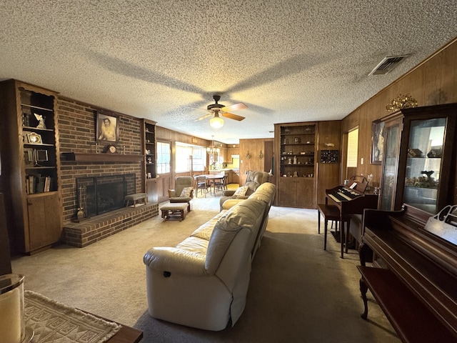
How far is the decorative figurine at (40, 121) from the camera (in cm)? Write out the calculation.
Opposite edges: (38, 113), (41, 129)
Physical size ≈ 23.5 cm
Apparent size = sqrt((41 - 38)^2 + (129 - 113)^2) = 16 px
Focal length ≈ 200 px
Distance from the camera = focal length * physical size / apparent size = 200 * 23.5 / 16 = 293.8 cm
